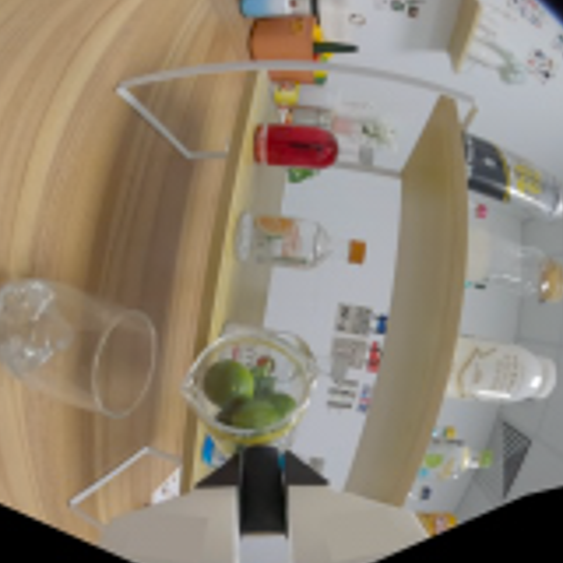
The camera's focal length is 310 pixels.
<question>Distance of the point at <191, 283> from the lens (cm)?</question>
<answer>About 53.2 cm.</answer>
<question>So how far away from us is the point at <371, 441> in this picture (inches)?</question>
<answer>Maybe 11.9 in.</answer>
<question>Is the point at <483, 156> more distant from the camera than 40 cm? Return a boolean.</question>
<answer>false</answer>
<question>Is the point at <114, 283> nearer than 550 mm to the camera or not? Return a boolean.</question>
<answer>true</answer>
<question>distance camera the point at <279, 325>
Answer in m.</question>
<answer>Somewhere near 2.032 m.</answer>
